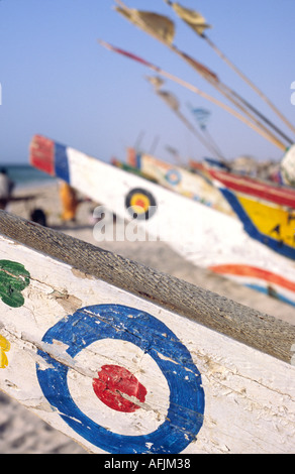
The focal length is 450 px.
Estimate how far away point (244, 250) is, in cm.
373.0
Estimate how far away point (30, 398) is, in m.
1.788
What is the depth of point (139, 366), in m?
1.680
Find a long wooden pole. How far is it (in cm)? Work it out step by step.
Location: (195, 91)
Edges: (98, 40), (284, 145)
Size in pixels = √((284 − 98)² + (145 − 40)²) = 214 px
Physical size ≈ 200.0 cm
Distance from the camera = focal length × physical size ÷ size in pixels = 450 × 200.0 ÷ 214 = 420.6 cm
